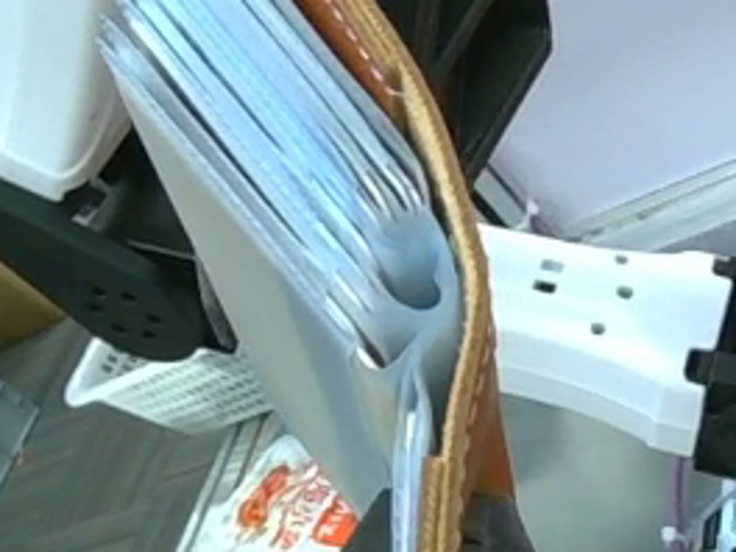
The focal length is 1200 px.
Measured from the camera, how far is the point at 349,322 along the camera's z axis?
0.121 metres

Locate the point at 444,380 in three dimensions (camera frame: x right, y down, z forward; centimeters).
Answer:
(0.8, 1.0, 11.4)

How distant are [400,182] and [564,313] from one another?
1.041 ft

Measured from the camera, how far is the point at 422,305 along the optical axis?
0.389 feet

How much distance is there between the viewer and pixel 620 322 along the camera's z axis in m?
0.425

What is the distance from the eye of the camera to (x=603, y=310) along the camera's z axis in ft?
1.403

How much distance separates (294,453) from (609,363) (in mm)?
470

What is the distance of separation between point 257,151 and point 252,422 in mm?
830

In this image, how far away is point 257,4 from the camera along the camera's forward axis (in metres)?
0.133

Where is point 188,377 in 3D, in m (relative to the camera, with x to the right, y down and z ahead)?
(-0.130, 0.077, 0.907)

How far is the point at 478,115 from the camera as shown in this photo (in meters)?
0.223

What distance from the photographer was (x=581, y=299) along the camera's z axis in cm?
43.1

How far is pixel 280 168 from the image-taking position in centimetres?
12.7

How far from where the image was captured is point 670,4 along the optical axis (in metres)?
0.691

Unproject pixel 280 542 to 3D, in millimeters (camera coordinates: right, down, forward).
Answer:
(-56, 176, 792)
